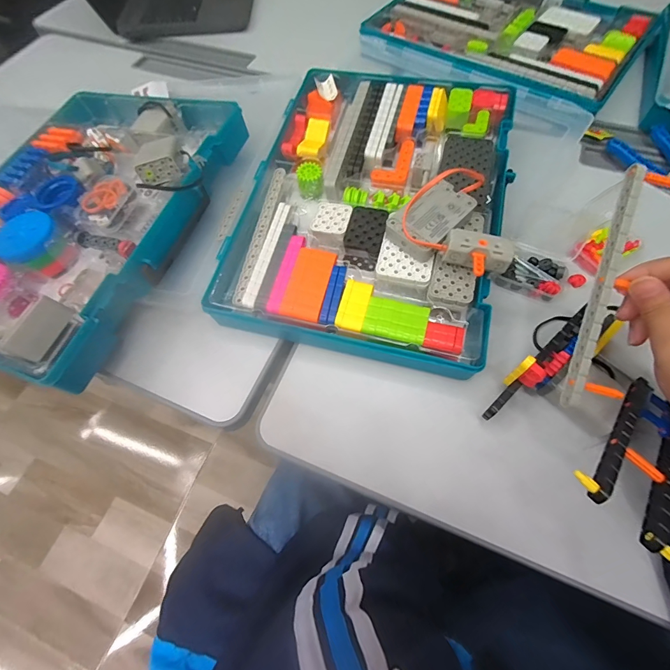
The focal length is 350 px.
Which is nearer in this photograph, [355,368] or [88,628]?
[355,368]

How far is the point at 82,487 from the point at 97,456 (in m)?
0.075

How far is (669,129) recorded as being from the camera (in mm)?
428

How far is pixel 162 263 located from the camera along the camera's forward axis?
0.349 meters

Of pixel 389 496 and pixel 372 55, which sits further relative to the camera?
pixel 372 55

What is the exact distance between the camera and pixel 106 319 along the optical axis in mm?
315

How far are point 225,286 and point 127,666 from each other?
88.4cm

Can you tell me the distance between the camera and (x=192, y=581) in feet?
1.398

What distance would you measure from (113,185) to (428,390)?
388 millimetres

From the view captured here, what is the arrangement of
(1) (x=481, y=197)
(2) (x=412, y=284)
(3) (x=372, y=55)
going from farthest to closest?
1. (3) (x=372, y=55)
2. (1) (x=481, y=197)
3. (2) (x=412, y=284)

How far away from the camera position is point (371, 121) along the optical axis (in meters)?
0.409

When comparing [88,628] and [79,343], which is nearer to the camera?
[79,343]

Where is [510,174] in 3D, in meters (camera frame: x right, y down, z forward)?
(0.186, -0.170, 0.376)

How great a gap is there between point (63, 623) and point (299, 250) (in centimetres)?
98.7

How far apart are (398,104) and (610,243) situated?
293 mm

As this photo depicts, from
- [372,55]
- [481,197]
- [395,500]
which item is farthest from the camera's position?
[372,55]

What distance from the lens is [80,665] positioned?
0.743 meters

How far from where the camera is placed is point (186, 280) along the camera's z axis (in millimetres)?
361

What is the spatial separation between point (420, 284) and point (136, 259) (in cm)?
26.0

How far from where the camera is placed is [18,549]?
0.831 metres

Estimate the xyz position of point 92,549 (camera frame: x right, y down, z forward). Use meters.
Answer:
(-0.560, 0.495, 0.817)

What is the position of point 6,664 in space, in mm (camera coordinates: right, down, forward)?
(-694, 696, 748)

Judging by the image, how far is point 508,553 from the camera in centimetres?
26.7
